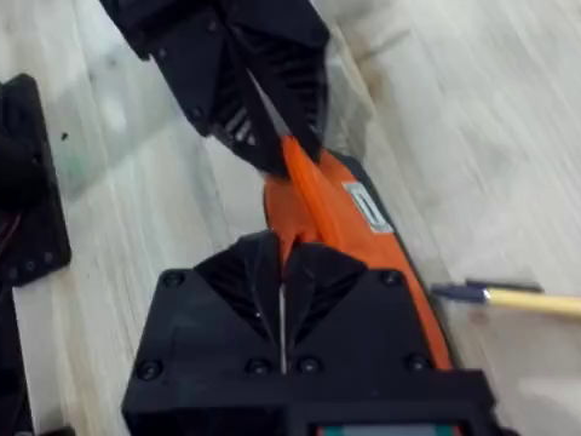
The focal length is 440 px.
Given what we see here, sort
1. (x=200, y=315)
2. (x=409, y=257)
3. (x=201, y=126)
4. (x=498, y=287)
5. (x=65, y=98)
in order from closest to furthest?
(x=200, y=315) < (x=201, y=126) < (x=498, y=287) < (x=409, y=257) < (x=65, y=98)

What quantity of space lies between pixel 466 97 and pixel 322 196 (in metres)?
0.150

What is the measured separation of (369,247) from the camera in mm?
234

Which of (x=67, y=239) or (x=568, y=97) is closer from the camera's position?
(x=568, y=97)

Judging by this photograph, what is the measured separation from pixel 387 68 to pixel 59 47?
1.066 ft

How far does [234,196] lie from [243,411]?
26.0cm

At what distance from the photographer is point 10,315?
4.837 ft

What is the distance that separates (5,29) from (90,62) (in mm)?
130

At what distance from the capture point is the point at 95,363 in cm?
36.2

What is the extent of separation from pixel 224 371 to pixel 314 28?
18.0 centimetres

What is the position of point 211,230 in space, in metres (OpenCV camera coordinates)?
(-0.063, 0.010, 0.351)

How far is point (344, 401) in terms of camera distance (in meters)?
0.099

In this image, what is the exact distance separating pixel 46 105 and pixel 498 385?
449 millimetres

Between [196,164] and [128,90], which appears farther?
[128,90]

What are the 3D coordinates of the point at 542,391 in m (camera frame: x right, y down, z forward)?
(0.150, 0.103, 0.268)

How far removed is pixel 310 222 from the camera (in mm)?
236

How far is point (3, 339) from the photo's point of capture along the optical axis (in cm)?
146.6

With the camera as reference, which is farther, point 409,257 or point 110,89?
point 110,89

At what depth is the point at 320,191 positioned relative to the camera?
233 millimetres

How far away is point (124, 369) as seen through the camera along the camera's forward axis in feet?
1.159

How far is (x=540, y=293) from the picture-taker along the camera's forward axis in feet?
0.909

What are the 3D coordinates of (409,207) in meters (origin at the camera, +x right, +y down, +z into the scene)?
(0.082, -0.007, 0.309)

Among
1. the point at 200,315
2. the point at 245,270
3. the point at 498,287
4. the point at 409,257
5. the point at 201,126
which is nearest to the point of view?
the point at 200,315
